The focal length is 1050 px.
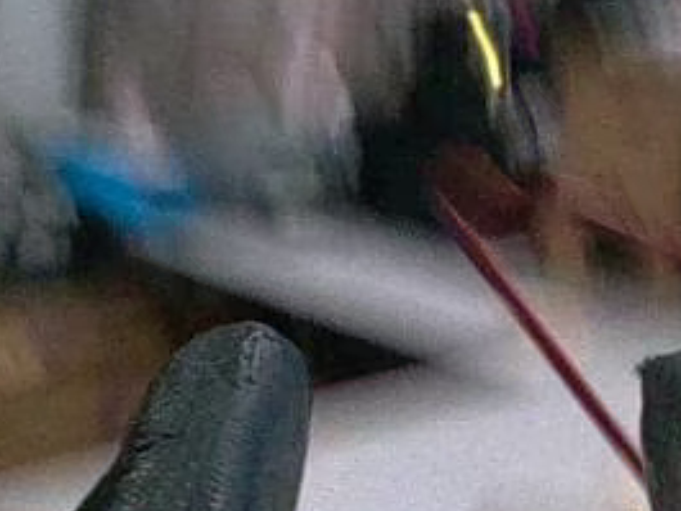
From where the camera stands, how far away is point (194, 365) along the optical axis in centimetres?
8.6

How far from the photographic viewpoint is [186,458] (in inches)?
2.80

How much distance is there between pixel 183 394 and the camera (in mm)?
80

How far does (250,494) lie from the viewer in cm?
7.0
